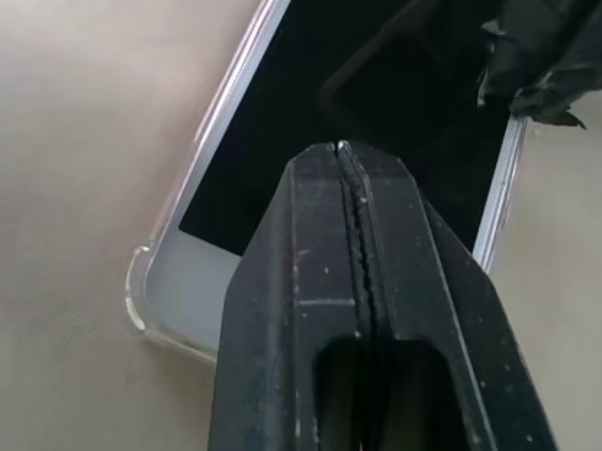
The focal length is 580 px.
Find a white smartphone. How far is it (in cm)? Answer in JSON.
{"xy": [363, 45], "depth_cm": 12.0}
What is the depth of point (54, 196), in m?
0.11
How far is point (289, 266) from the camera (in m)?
0.06
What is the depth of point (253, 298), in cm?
6.1
